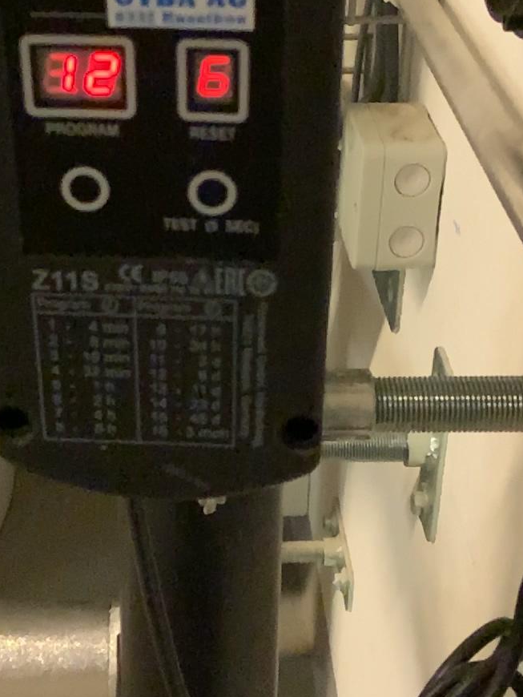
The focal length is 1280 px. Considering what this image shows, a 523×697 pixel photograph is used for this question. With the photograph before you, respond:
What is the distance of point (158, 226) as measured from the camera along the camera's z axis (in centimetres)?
24

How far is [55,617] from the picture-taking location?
120cm

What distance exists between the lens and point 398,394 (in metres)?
0.44

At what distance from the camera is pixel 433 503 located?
2.50 ft

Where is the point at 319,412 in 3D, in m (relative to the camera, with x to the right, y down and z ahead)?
(0.01, 0.01, 0.27)

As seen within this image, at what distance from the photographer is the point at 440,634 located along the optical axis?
0.80m

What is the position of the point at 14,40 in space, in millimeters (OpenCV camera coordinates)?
(-46, -57, 235)

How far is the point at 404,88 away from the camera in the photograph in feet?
2.47

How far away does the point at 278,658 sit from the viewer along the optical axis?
4.84 ft

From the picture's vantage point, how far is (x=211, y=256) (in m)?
0.25

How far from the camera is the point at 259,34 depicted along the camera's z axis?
23cm

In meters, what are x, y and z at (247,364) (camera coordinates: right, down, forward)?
(0.00, 0.00, 0.26)
